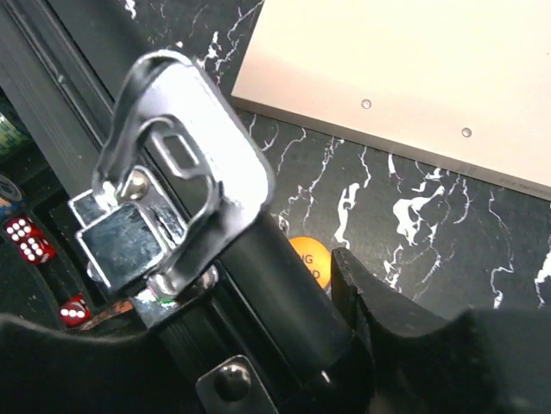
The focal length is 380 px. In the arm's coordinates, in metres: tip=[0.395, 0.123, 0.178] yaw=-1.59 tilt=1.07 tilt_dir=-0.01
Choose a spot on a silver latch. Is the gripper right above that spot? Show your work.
Silver latch: pixel (151, 251)
Where the gripper would land: (284, 255)
Offset right in the picture ≈ -0.027 m
Offset up in the picture ≈ -0.004 m
Picture right, in the arm's axes = (cos(yaw), sin(yaw)) = (cos(-1.59), sin(-1.59)) = (-0.019, -1.000)
Picture up, in the arm's axes = (-sin(yaw), cos(yaw)) = (1.000, -0.019)
Move = offset right × picture right + offset up × picture up = -0.027 × (-0.019, -1.000) + (-0.004) × (1.000, -0.019) = (-0.003, 0.027) m
New position = tip + move = (0.395, 0.123) + (-0.003, 0.027) = (0.392, 0.150) m
Length of the move = √((-0.003)² + 0.027²) = 0.027 m
Lined up (within 0.02 m)? 0.027 ≥ 0.02, so no
